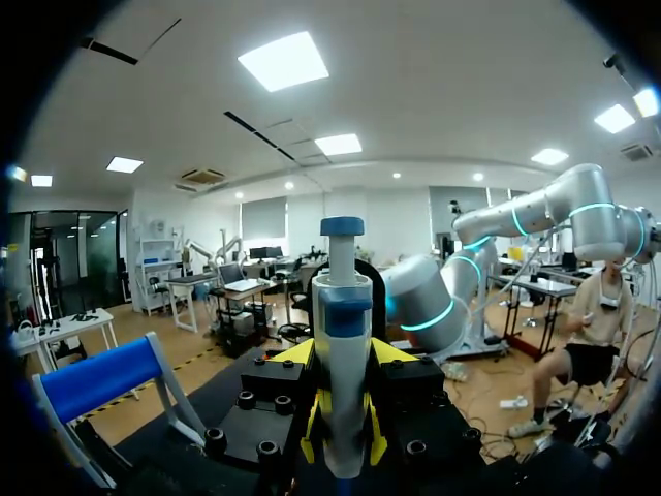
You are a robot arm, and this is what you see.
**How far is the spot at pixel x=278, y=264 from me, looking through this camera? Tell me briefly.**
Measured from the camera, the spot at pixel x=278, y=264 is 17.3ft away.

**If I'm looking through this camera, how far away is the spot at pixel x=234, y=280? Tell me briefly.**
From the lens, the spot at pixel x=234, y=280 is about 7.3ft away.

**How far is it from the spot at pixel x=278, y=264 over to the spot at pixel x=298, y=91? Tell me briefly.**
The distance separating the spot at pixel x=278, y=264 and the spot at pixel x=298, y=91 is roughly 13.9ft.

